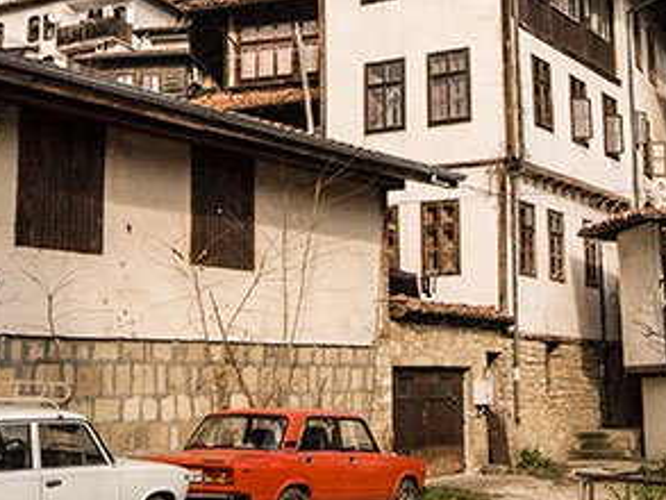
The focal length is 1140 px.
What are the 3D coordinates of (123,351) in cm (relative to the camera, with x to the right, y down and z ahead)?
(-271, 131, 1587)

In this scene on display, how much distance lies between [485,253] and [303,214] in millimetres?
7333

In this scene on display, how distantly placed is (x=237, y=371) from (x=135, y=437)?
2.03m

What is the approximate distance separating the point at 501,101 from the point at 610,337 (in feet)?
25.7

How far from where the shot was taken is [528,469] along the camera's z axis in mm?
23722

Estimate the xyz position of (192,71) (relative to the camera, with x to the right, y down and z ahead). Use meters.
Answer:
(-5.25, -6.80, 44.15)

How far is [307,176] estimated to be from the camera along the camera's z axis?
749 inches

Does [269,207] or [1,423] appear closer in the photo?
[1,423]

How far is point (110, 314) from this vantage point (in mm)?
15709

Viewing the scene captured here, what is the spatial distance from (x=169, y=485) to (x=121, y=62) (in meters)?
35.6

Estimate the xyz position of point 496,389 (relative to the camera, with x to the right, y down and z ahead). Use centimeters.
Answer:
(344, 291, 2396)

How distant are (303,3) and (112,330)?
19309 mm

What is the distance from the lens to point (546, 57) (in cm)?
2707

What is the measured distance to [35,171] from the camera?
14.9 meters

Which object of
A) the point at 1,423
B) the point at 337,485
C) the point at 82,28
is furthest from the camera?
the point at 82,28

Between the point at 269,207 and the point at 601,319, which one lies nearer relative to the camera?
the point at 269,207

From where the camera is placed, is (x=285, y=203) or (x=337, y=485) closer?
(x=337, y=485)

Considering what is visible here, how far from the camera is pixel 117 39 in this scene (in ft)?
174

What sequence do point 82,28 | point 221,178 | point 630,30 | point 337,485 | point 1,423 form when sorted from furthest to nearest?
point 82,28
point 630,30
point 221,178
point 337,485
point 1,423

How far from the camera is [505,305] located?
24657 mm

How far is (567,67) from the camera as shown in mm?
28155

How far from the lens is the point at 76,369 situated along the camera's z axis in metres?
15.2

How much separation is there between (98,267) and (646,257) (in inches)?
552
